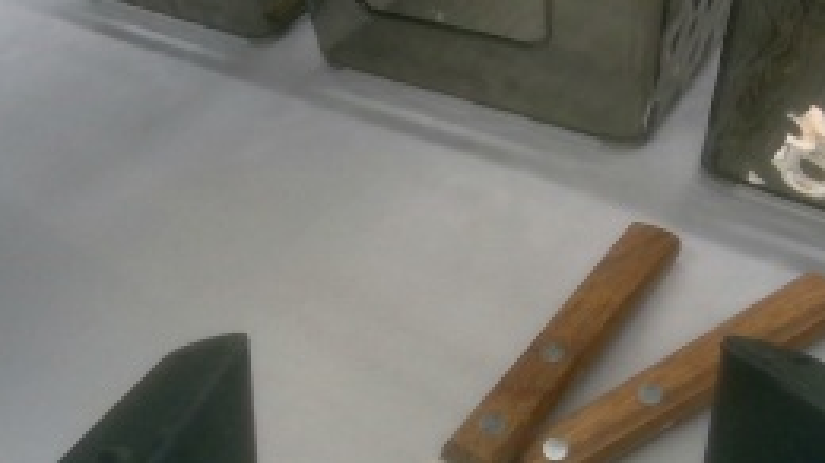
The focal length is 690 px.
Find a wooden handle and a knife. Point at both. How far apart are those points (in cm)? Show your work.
Wooden handle: pixel (499, 426), depth ≈ 15.7 cm
Knife: pixel (804, 312), depth ≈ 17.5 cm
Gap in the image plane ≈ 8.4 cm
Depth gap = 17.5 - 15.7 = 1.8 cm
Total distance = √(gap in the image plane² + depth gap²) = √(8.4² + 1.8²) = 8.6 cm
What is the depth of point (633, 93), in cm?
22.1
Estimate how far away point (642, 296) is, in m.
0.199
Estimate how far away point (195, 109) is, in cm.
29.8
